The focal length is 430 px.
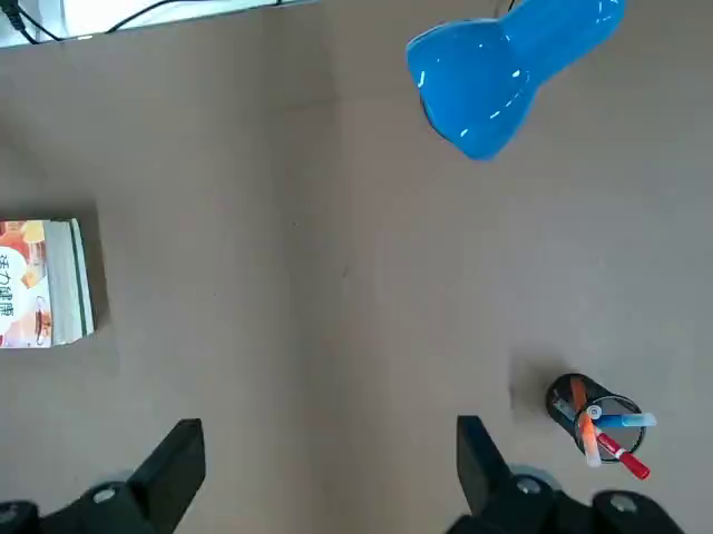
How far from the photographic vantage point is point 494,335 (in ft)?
2.054

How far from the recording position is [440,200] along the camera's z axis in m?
0.611

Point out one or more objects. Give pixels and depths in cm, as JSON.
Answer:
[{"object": "pen cup", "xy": [596, 417], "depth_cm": 52.8}]

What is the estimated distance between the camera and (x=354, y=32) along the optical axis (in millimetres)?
594

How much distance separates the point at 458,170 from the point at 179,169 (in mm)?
396

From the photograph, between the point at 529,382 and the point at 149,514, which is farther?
the point at 529,382

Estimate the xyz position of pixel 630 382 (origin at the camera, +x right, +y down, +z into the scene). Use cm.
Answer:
(39.9, 16.7, 62.8)

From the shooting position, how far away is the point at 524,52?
11.24 inches

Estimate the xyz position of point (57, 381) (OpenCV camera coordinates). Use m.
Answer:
(-0.453, 0.169, 0.644)

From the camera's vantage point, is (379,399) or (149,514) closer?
(149,514)

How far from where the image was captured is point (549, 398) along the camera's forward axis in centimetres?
62.5

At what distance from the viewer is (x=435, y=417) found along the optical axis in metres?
0.638

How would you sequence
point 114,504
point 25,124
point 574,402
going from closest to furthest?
1. point 114,504
2. point 574,402
3. point 25,124

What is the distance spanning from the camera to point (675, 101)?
0.593 metres

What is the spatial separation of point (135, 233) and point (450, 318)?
47.4cm

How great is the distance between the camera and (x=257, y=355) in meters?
0.635

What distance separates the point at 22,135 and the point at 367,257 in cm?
52.5

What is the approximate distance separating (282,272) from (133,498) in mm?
534
